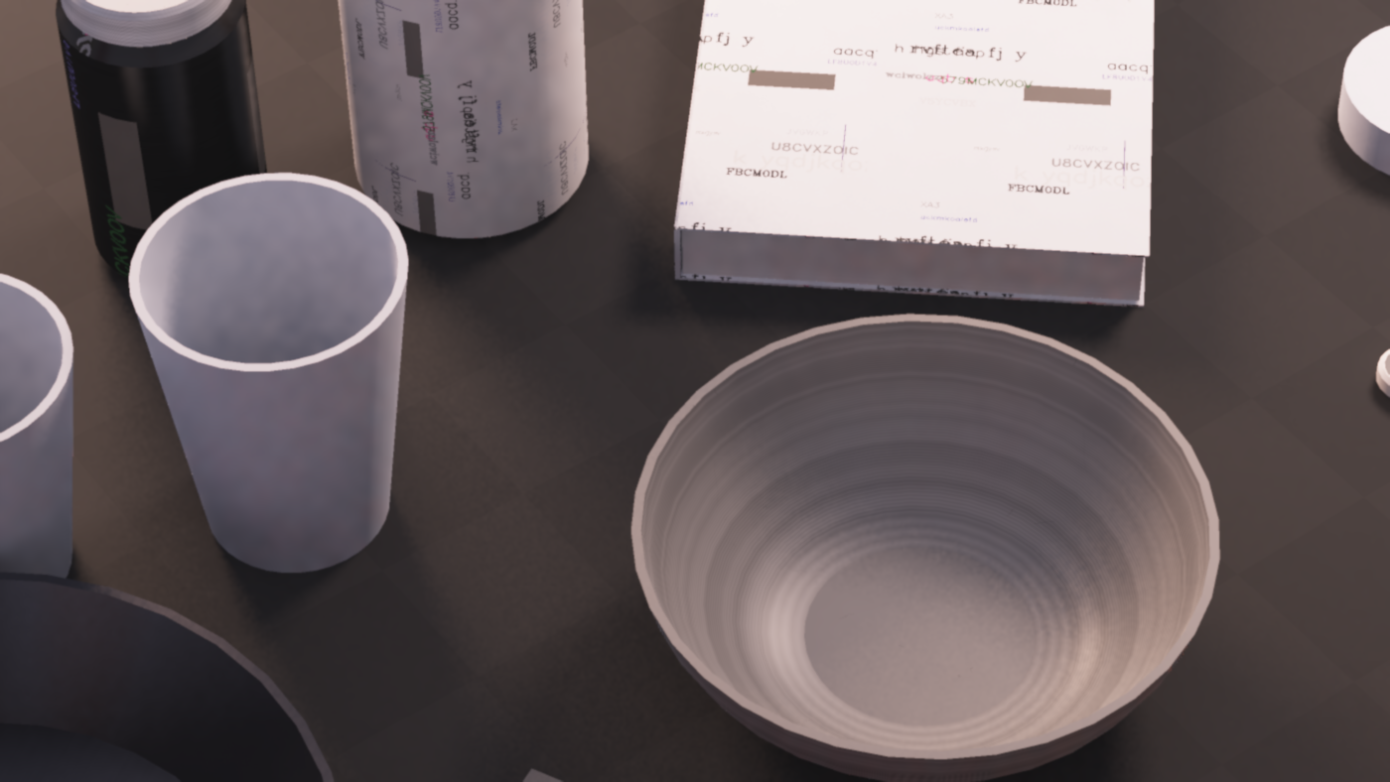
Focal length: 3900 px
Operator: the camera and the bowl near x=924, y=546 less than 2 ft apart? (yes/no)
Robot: no
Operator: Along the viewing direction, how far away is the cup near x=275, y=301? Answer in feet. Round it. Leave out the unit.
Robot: 4
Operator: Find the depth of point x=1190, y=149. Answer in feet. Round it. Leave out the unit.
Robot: 5
